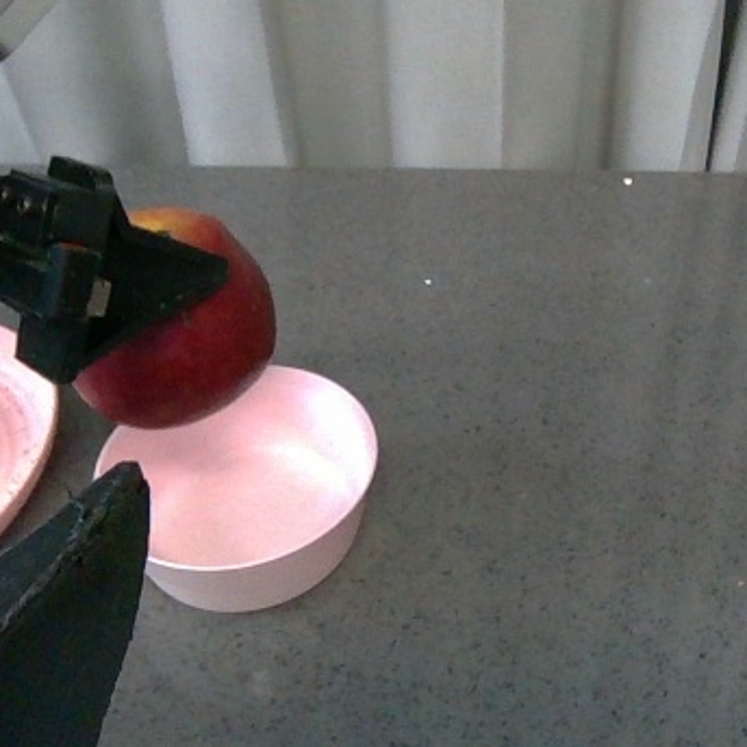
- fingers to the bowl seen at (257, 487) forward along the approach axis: 24.3 cm.
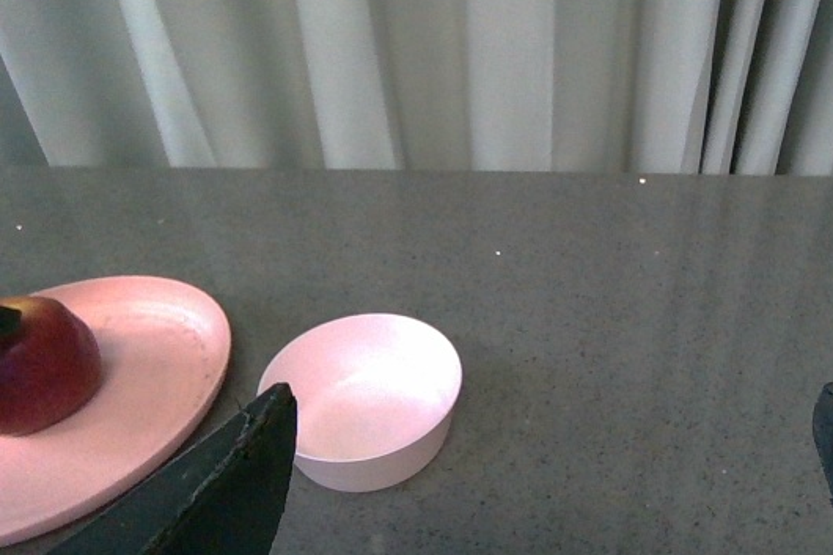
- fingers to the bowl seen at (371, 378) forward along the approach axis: 26.5 cm.
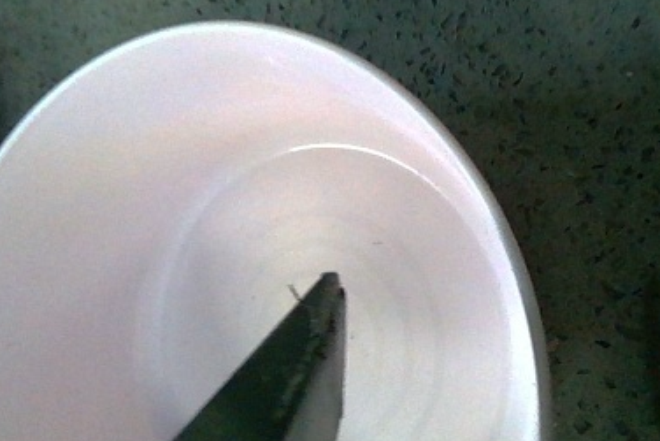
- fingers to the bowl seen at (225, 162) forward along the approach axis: 5.4 cm.
